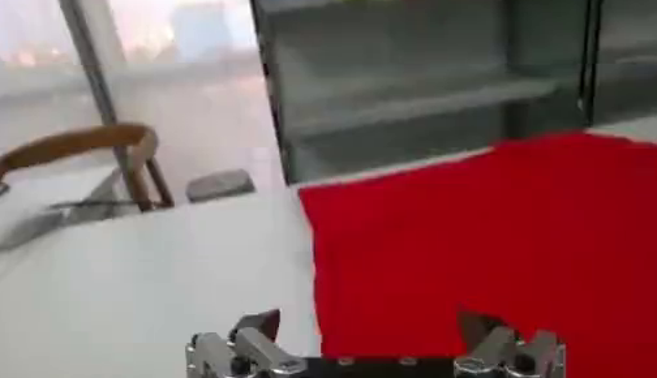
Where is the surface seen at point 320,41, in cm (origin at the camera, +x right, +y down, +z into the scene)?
(-2.9, -53.7, 159.8)

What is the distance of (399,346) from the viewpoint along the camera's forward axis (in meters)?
0.31

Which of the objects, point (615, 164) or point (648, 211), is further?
point (615, 164)

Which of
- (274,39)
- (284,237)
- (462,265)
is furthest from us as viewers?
(274,39)

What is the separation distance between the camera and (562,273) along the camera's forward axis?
14.11 inches

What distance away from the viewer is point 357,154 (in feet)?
5.68

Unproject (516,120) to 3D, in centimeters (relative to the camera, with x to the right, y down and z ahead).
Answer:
(75.8, -27.4, 171.7)

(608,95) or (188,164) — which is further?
(188,164)

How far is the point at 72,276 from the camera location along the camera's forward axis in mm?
501

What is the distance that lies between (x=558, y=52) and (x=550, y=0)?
0.551 ft

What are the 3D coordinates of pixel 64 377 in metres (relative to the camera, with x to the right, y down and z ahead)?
(-0.212, 0.151, 0.342)

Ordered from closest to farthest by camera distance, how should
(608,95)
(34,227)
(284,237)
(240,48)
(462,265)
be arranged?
1. (462,265)
2. (284,237)
3. (34,227)
4. (608,95)
5. (240,48)

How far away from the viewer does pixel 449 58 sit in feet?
5.47

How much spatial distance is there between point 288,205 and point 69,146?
1.40m

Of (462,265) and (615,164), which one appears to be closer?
(462,265)

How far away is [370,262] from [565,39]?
1281 millimetres

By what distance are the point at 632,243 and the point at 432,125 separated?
1.38m

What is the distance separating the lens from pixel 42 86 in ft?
5.81

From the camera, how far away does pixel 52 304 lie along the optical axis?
452 millimetres

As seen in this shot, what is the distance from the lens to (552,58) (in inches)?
56.58

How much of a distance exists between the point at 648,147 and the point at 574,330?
41.7cm

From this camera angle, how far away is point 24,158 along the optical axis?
5.101 feet

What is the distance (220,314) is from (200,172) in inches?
64.19
